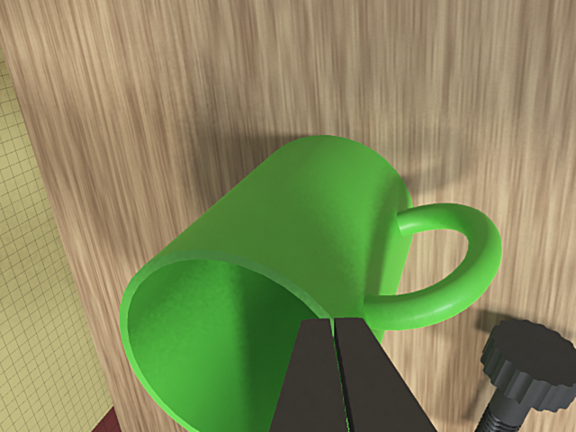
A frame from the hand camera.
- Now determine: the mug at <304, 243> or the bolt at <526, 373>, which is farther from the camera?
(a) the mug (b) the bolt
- b
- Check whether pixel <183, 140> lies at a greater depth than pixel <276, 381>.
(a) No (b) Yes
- b
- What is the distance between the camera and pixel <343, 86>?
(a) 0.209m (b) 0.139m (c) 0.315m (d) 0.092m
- a
